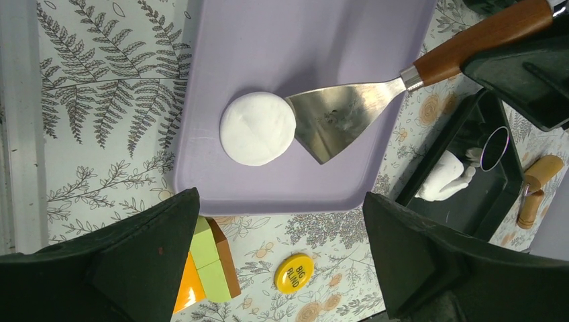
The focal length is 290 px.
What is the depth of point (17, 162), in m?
0.172
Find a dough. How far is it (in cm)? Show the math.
Position in the image: (257, 125)
Edge pixels: (222, 145), (291, 110)
Size in the image = sqrt((291 - 222)^2 + (145 - 110)^2) = 77 px
Actual size ≈ 6.4 cm
Distance from the camera = focal length * actual size / size in the image = 290 * 6.4 / 77 = 24.1 cm
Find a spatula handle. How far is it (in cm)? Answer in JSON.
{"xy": [526, 18], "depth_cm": 17.7}
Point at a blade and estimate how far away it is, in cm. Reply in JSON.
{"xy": [337, 111], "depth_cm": 23.5}
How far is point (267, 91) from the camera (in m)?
0.233
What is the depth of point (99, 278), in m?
0.071
